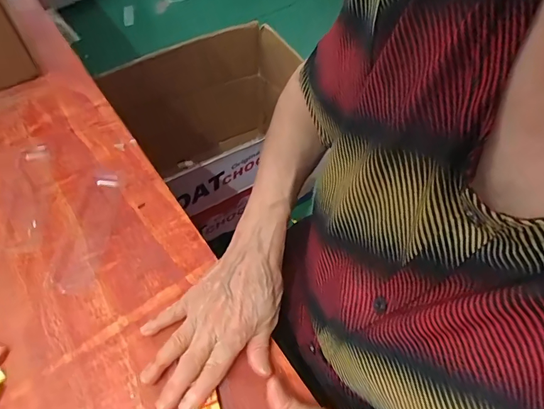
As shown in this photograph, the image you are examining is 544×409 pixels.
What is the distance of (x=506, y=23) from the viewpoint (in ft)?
0.632

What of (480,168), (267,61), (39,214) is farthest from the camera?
(267,61)

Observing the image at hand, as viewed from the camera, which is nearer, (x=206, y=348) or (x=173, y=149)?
(x=206, y=348)

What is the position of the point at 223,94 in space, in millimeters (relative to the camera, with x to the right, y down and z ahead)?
(-144, -330, 1189)

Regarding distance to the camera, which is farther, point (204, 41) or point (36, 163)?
point (204, 41)

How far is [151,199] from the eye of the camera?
431 mm

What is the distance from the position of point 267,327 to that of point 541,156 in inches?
9.50

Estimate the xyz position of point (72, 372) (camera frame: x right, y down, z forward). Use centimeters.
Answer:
(-16.9, 14.3, 33.6)

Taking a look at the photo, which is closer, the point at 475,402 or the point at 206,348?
the point at 475,402

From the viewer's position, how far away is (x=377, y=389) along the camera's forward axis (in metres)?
0.295

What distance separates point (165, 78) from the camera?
102.4cm

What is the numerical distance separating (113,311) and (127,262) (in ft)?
0.158

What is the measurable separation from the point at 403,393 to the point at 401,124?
0.186 m

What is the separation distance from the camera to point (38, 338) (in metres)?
0.349

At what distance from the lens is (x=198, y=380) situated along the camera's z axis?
319mm

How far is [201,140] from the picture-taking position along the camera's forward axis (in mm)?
1256

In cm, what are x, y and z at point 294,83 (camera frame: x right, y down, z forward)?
(2.4, -12.7, 41.4)

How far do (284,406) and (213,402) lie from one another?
59 millimetres

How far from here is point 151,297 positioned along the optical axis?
377mm

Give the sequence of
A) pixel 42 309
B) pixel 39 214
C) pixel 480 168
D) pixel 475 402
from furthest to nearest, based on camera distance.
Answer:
pixel 39 214
pixel 42 309
pixel 475 402
pixel 480 168

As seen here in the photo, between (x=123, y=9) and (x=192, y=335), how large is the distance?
1.992 m

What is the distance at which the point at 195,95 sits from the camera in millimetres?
1128

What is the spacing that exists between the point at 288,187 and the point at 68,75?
0.355m
